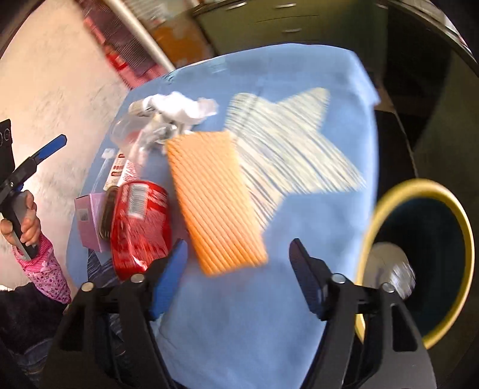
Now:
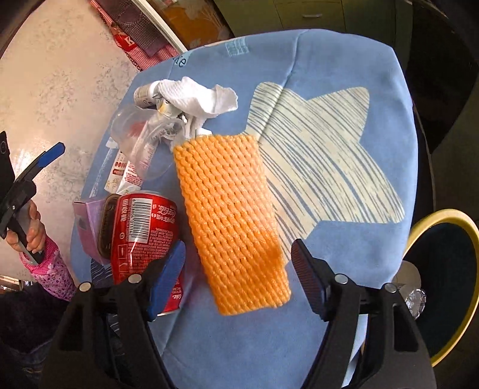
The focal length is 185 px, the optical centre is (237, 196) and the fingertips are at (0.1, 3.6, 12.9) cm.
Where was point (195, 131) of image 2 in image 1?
[183, 133]
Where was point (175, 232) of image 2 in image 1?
[167, 215]
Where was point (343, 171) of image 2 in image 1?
[304, 154]
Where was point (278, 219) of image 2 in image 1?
[252, 196]
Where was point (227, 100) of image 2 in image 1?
[209, 109]
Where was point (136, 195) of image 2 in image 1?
[135, 182]
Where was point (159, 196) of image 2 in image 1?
[154, 183]
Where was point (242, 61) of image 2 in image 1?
[221, 77]
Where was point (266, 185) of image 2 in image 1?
[239, 168]
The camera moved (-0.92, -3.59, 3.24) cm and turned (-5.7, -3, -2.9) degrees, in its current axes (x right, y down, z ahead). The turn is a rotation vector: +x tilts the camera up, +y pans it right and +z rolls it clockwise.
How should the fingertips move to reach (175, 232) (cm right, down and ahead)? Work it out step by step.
Match in image 1: (167, 215)
Lens distortion: small
Without the rotation = (167, 215) rotated by (5.7, 3, 2.9) degrees = (178, 193)
Shift in y = 193 - 232 = -39 px
Pixels from centre = 193 - 196 = -3 px
Depth = (focal length * move down - pixels from centre * move ahead) / shift = (185 * (-3.59) - (-3) * 3.24) / (-39) = (-664.15 - (-9.72)) / (-39) = -654.43 / (-39) = 16.8 cm
Right of the camera: about -5.9 cm
Down from the camera: about 3.4 cm
Offset = (right, down, depth) - fingertips = (-5.9, 3.4, 16.8) - (0.1, 3.6, 12.9) = (-6.0, -0.2, 3.9) cm
Would closing now pinch that exact spot? no
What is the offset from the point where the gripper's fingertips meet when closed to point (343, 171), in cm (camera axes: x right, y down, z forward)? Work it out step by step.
Match in image 1: (304, 154)
Lens distortion: large, but it mostly cancels out here
Without the rotation = (304, 154) rotated by (5.7, 3, 2.9) degrees = (320, 137)
Shift in y = 137 - 171 = -34 px
Pixels from centre = 137 - 196 = -59 px
Depth = (focal length * move down - pixels from centre * move ahead) / shift = (185 * (-3.59) - (-59) * 3.24) / (-34) = (-664.15 - (-191.16)) / (-34) = -472.99 / (-34) = 13.9 cm
Right of the camera: about 9.1 cm
Down from the camera: about -2.1 cm
Offset = (right, down, depth) - fingertips = (9.1, -2.1, 13.9) - (0.1, 3.6, 12.9) = (9.0, -5.7, 1.0) cm
Would closing now pinch that exact spot? no
